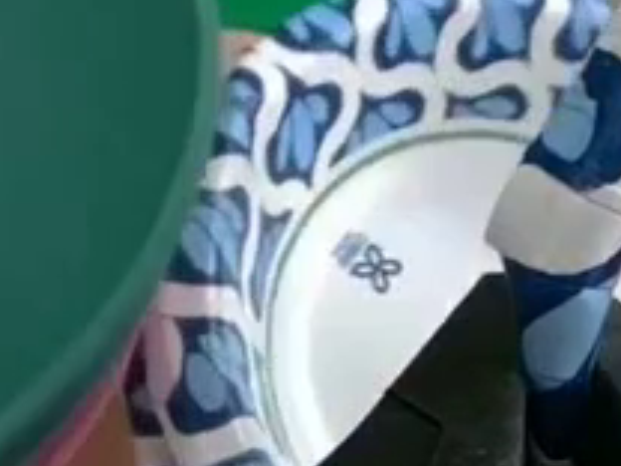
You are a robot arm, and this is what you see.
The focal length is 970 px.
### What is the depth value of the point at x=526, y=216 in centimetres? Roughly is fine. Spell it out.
eight centimetres

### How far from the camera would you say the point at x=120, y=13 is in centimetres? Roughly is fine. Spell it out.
seventeen centimetres

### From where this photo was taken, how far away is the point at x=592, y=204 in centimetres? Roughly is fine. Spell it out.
eight centimetres

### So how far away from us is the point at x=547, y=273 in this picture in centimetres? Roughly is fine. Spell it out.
eight centimetres

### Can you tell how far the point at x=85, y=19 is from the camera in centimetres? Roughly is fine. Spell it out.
eighteen centimetres

